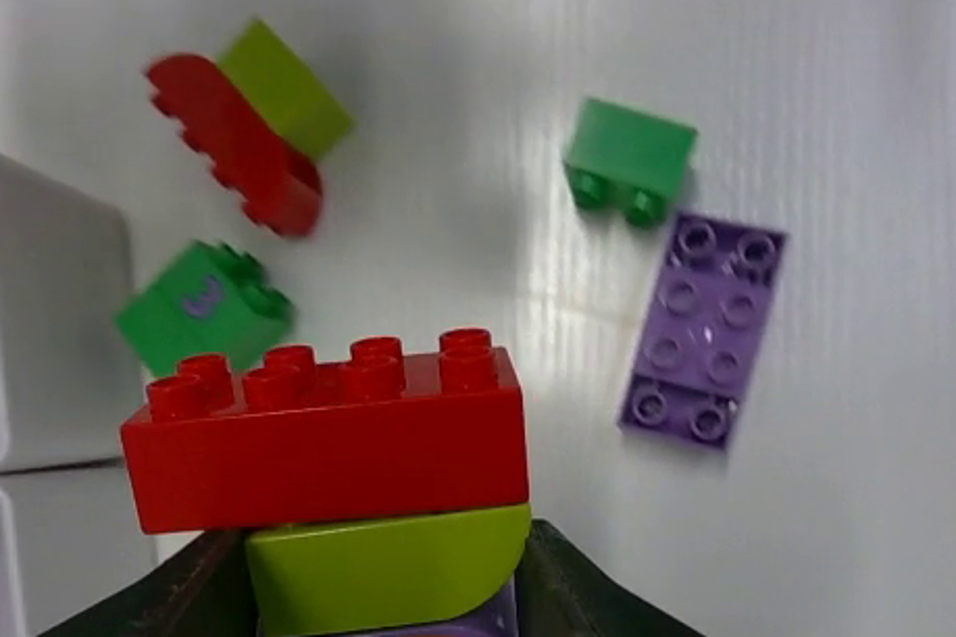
To centre the lime brick seen at [261, 65] in the shot, which way should the camera pan, left or right?
(A) right
(B) left
(B) left

The gripper is over the purple brick seen at [711, 304] and must go to the lime brick seen at [261, 65]. Which way across the image should it move, left or right?
(A) right
(B) left
(B) left

If the left and right halves of the photo were swapped, would the purple brick seen at [711, 304] end up in the left half?
(A) yes
(B) no
(A) yes

